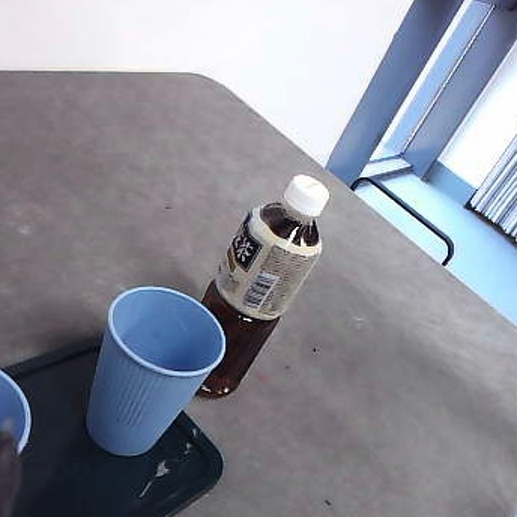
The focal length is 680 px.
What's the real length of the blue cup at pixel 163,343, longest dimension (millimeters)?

123 millimetres.

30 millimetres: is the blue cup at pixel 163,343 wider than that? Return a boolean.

True

